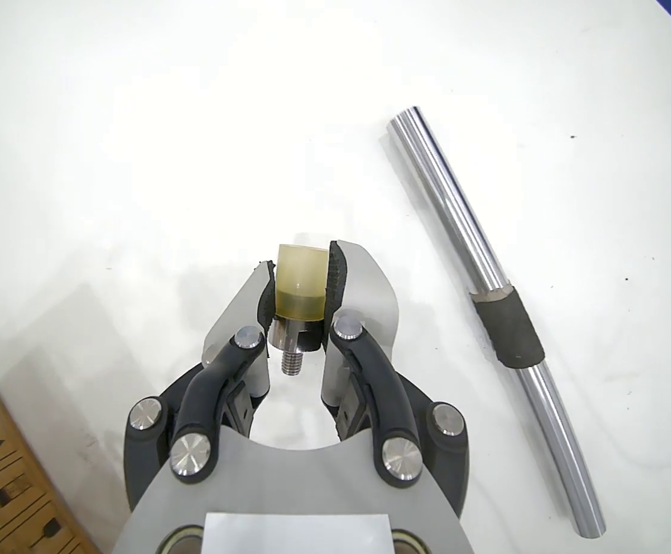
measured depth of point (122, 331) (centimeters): 15.3
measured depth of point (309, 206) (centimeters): 13.6
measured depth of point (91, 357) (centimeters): 15.6
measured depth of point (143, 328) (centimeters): 15.1
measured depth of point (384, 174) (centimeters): 13.2
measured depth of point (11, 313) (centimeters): 15.9
